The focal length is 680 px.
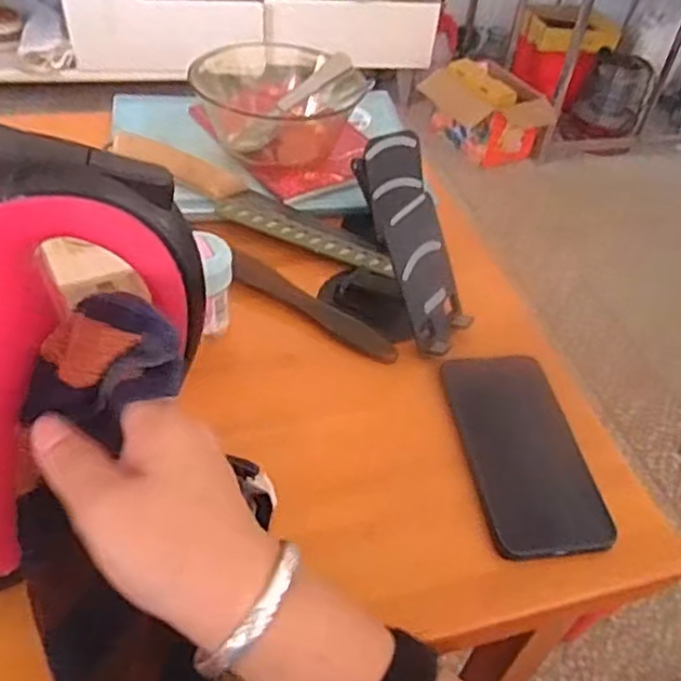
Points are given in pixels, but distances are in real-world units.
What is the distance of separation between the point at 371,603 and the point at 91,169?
277mm

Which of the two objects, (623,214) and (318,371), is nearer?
(318,371)

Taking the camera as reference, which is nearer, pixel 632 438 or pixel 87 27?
pixel 632 438

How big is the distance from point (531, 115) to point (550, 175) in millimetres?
206

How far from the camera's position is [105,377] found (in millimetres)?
281

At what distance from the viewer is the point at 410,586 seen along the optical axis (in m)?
0.394

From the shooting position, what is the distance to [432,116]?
7.024 ft

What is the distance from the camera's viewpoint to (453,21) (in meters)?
2.312

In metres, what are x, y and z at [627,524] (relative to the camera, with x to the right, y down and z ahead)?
(0.186, 0.119, 0.430)

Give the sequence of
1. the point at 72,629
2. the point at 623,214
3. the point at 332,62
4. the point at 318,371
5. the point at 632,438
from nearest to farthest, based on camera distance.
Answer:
the point at 72,629 → the point at 318,371 → the point at 332,62 → the point at 632,438 → the point at 623,214

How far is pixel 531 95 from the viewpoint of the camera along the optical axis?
6.367 feet

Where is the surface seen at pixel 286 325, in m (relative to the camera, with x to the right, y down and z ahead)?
(-0.041, -0.011, 0.525)

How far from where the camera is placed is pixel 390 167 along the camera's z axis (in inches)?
23.20

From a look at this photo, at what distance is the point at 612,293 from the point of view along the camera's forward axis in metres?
1.670

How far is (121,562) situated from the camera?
0.785ft

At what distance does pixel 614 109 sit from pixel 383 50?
74.9cm

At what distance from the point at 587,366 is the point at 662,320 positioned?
0.267m

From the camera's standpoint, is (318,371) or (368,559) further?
(318,371)

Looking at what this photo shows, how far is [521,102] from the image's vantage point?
1928mm

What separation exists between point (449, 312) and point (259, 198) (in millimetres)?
201

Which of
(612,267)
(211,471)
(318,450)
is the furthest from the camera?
(612,267)

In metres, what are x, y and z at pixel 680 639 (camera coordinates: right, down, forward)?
(0.558, 0.491, 1.080)

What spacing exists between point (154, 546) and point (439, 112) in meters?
2.071
